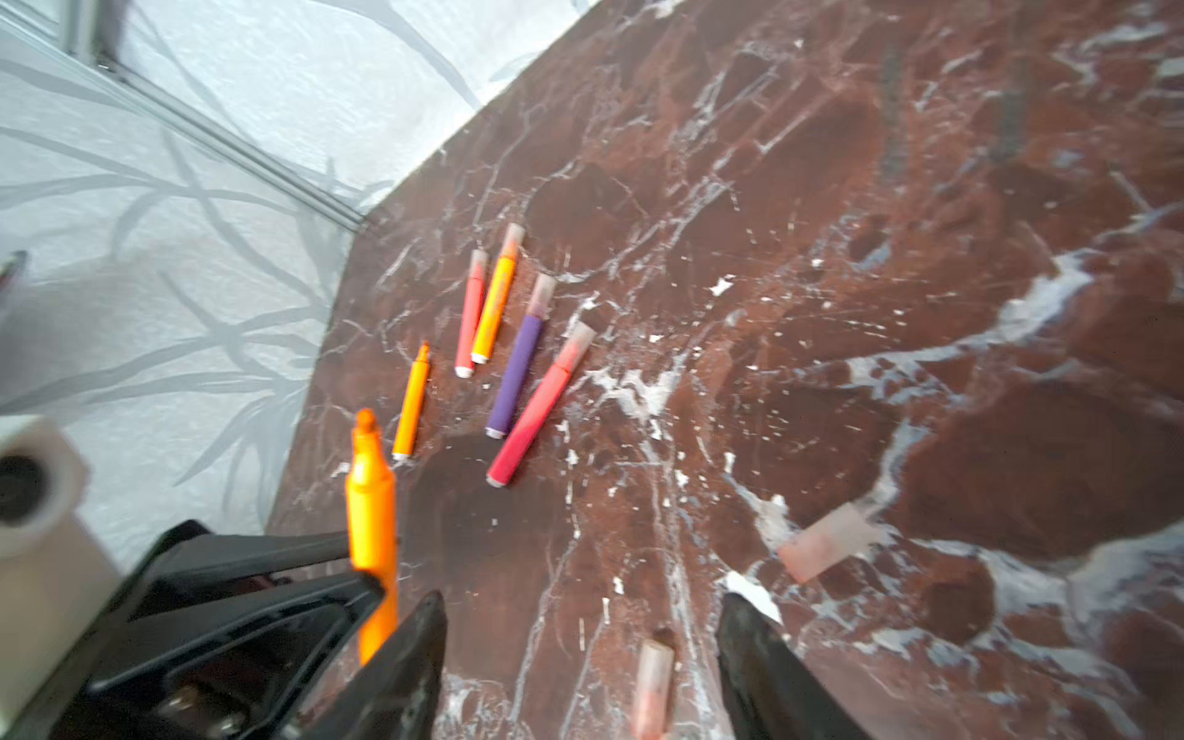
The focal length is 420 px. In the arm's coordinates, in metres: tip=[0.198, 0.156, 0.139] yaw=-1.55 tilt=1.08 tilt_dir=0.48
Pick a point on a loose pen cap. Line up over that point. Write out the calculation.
Loose pen cap: at (652, 686)
Going straight down, the gripper lands at: (761, 595)
Offset right in the image ~ -0.054 m
Offset up in the image ~ -0.037 m
Image right, in the arm's axes = (cos(yaw), sin(yaw)) = (cos(-1.55), sin(-1.55)) = (0.021, -1.000)
Image up, in the arm's axes = (-sin(yaw), cos(yaw)) = (1.000, 0.021)
Move = offset right * image right + offset up * image up = -0.054 * (0.021, -1.000) + (-0.037) * (1.000, 0.021) = (-0.038, 0.053) m
Target = tip + move = (0.198, 0.156) + (-0.038, 0.053) = (0.160, 0.209) m
Length of the move = sqrt((-0.038)**2 + 0.053**2) = 0.065 m
Lined up before the move (within 0.02 m)? 0.065 >= 0.02, so no
